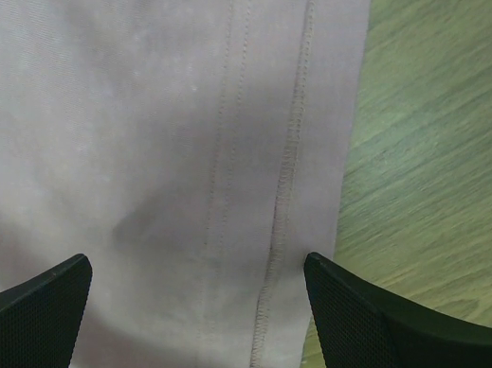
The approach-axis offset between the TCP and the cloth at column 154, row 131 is 0.04 meters.
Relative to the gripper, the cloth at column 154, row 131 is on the left.
